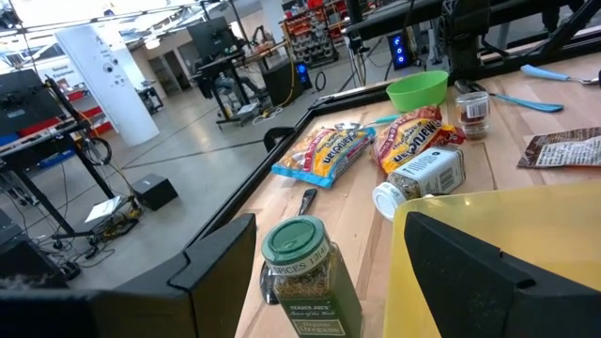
Distance the end effector must still advance to draw level with the green-lidded jar @ (314, 289)?
=> about 6.5 centimeters
What lateral offset do the fingertips have to make up to be aligned with the spice jar @ (433, 174)?
=> 12.8 centimeters right
Looking down the gripper's axis, how far ahead of the tips is the packet @ (322, 155)?
=> about 34.9 centimeters
After a 50 centimeters push forward along its pointing axis, is the end effector still shy of the spice jar @ (433, 174)? Answer yes or no.
=> no
side-to-side offset of the green-lidded jar @ (314, 289) from fingertips
=> 0.3 centimeters left
